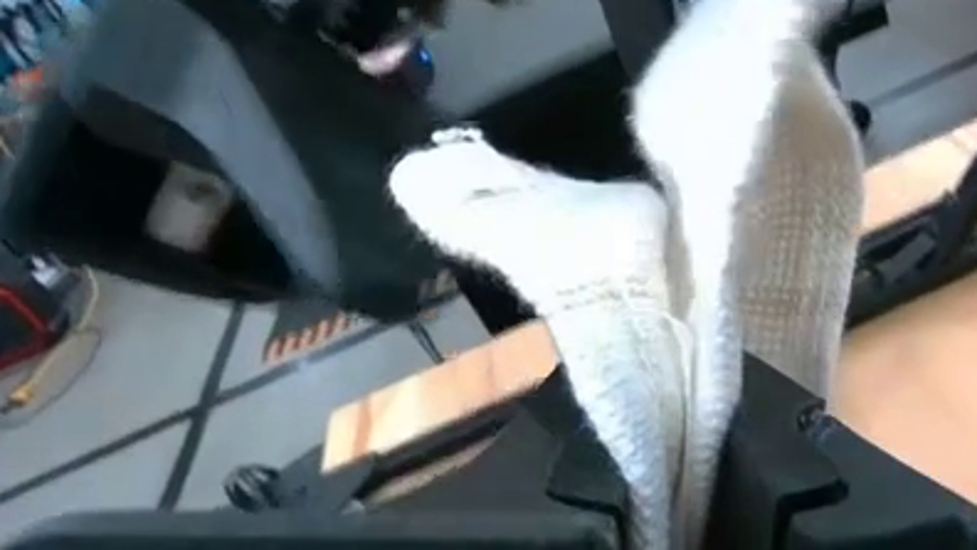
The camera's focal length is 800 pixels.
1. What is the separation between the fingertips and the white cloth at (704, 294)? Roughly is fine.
Something like 3 cm.
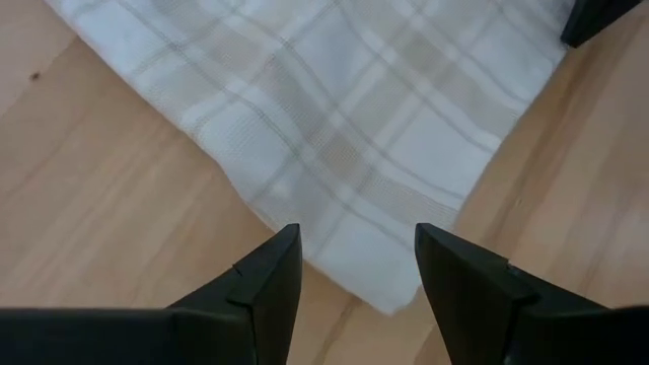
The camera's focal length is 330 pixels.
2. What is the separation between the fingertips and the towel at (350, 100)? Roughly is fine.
Something like 9 cm.
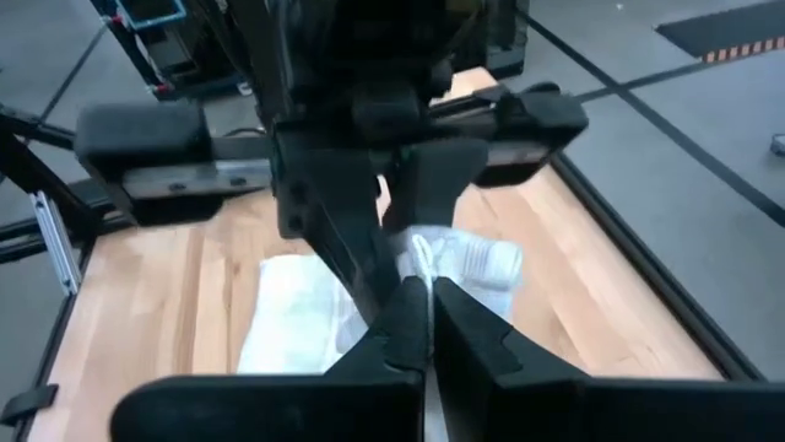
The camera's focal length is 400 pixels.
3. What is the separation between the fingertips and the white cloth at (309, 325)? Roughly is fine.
Something like 40 cm.
